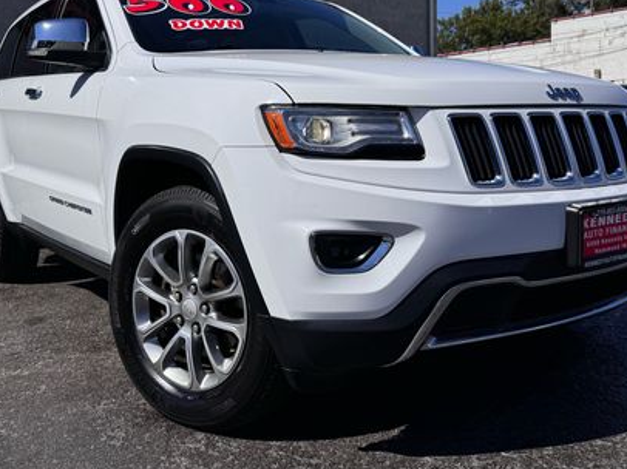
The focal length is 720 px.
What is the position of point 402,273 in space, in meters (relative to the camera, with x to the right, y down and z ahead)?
(0.24, 0.10, 1.91)

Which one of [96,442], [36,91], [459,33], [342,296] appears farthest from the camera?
[459,33]

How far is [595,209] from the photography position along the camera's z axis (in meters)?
2.18

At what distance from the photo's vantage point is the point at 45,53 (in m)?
2.97

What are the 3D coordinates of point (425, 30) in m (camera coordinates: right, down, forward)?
(2.11, -3.85, 13.24)

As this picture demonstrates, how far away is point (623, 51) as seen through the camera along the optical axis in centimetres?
2813

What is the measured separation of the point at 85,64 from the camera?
2902 mm

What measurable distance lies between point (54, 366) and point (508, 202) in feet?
6.89

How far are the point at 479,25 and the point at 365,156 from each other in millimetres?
58130

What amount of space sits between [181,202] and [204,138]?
244 millimetres

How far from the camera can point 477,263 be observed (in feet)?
6.41

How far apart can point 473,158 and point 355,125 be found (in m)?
0.36

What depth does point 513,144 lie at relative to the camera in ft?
7.06

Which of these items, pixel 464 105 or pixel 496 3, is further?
pixel 496 3

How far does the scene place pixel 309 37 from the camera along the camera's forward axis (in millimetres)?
3268

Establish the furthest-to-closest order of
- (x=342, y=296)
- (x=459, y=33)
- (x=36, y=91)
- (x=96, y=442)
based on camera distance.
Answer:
1. (x=459, y=33)
2. (x=36, y=91)
3. (x=96, y=442)
4. (x=342, y=296)

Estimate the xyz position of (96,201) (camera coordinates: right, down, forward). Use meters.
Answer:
(-0.87, -0.14, 2.93)

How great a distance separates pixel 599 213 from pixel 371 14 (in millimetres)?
10856

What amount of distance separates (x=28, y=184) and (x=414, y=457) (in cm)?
253

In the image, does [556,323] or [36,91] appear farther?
[36,91]

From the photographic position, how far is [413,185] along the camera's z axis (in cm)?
194

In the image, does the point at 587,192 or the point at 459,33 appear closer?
the point at 587,192

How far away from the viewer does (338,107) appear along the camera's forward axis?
1994 millimetres
